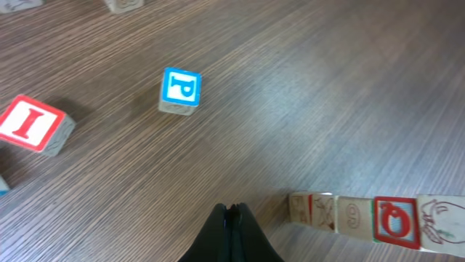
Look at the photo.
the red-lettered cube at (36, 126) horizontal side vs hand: left
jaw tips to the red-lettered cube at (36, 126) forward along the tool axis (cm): 7
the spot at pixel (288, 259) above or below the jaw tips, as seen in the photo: below
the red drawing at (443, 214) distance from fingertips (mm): 120
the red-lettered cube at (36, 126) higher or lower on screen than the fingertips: higher
